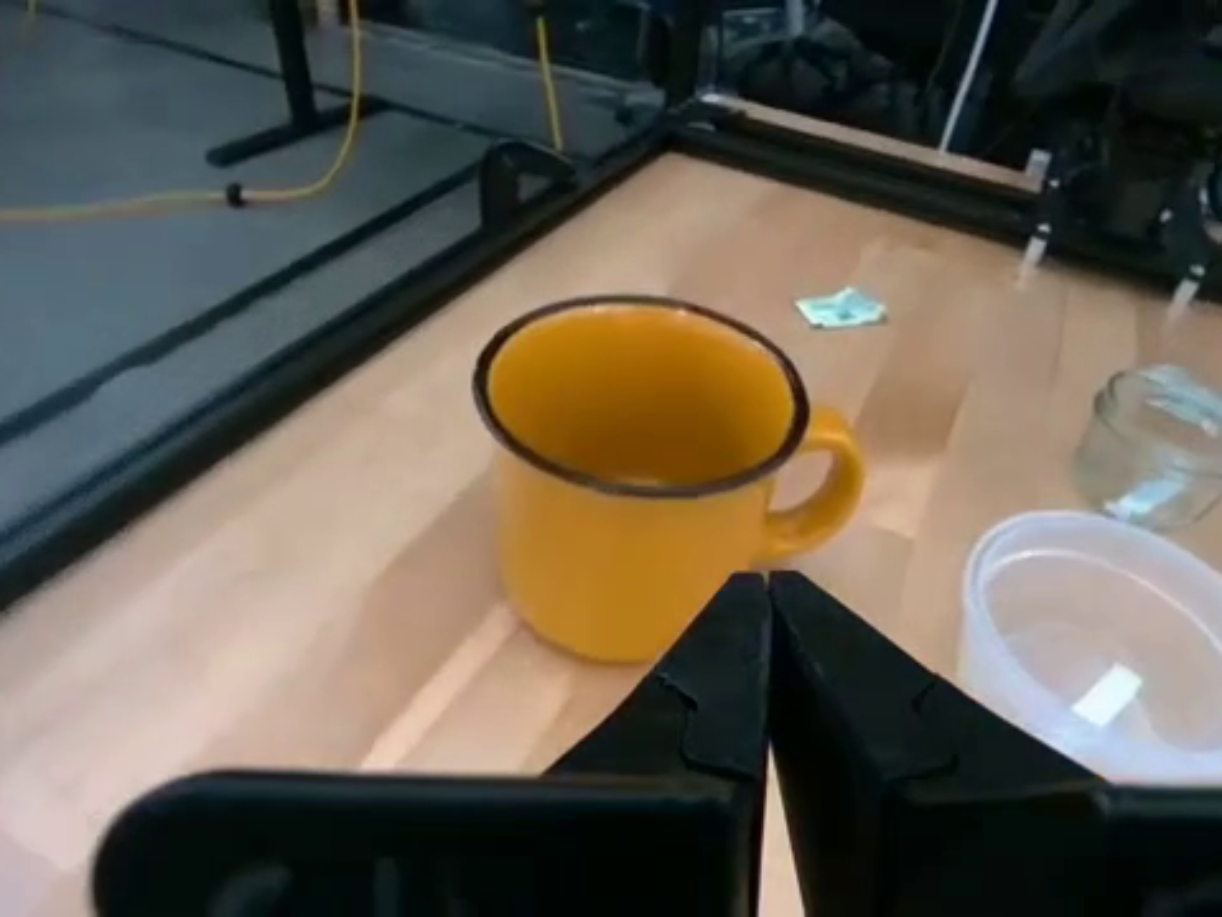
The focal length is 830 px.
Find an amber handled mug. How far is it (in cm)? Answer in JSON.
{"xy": [642, 403], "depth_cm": 32.8}
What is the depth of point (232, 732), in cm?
26.4
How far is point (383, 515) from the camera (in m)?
0.345
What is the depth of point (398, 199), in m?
2.456
